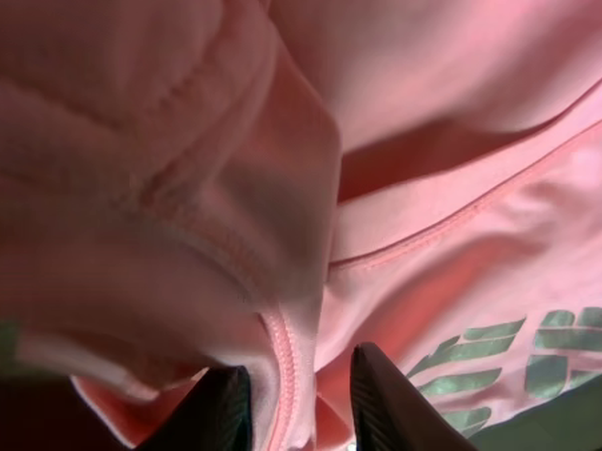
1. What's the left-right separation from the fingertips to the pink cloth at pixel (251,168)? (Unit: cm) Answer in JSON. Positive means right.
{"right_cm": -0.9}
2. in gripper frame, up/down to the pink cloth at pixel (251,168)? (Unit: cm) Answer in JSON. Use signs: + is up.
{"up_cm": 4.3}
